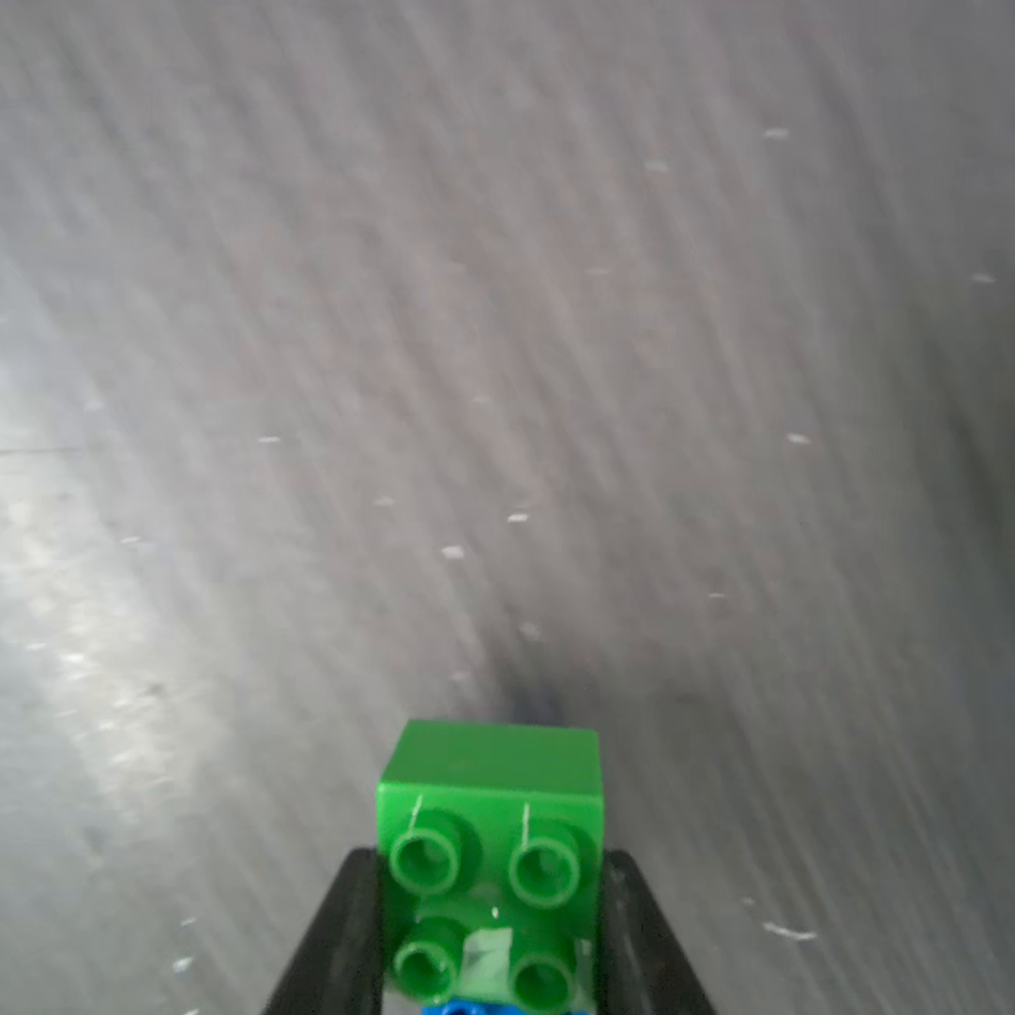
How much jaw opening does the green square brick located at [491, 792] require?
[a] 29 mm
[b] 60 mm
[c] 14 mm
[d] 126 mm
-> a
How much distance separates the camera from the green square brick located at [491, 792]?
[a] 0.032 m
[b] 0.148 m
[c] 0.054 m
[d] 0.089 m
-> d
